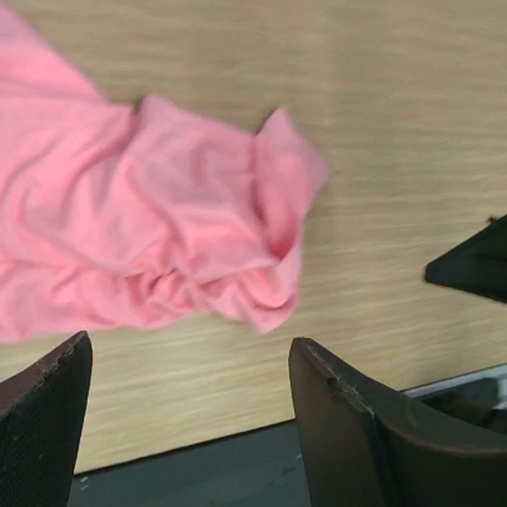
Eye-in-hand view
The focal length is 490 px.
Please say if the pink t-shirt at pixel (80, 199) is on the left or right of the tool. Left.
